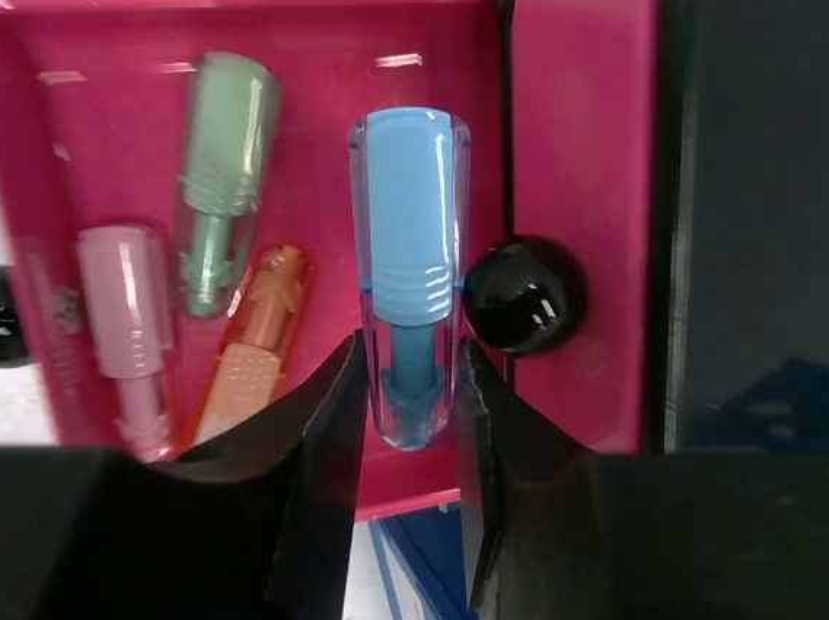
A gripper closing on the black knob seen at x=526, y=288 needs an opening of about 3 centimeters.
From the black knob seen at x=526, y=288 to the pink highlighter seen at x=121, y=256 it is 12 centimeters.
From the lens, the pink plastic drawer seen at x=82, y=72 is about 16 centimeters away.
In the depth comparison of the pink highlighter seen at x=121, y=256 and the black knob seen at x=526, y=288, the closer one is the black knob.
